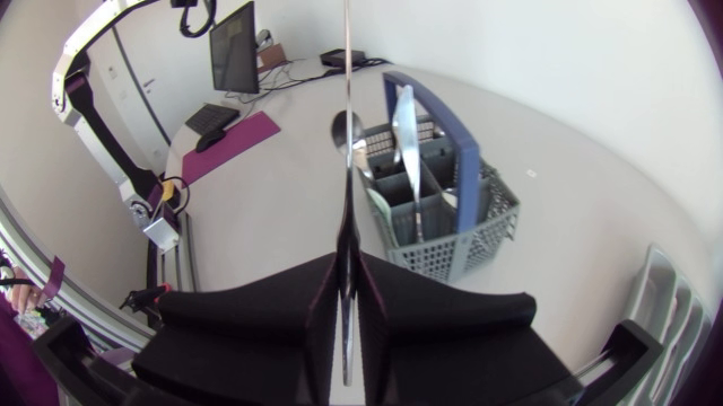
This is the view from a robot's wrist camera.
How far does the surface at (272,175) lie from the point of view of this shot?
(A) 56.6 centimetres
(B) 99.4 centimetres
A
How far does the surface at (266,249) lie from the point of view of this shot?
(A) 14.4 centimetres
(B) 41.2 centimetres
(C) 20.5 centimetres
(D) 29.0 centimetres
B
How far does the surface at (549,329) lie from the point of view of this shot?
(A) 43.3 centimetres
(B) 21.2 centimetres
B
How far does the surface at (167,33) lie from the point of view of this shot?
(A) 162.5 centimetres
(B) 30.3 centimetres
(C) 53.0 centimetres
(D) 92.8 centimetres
A
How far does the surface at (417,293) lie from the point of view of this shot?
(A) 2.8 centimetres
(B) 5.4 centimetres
B
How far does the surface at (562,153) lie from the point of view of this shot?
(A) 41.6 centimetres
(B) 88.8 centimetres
A
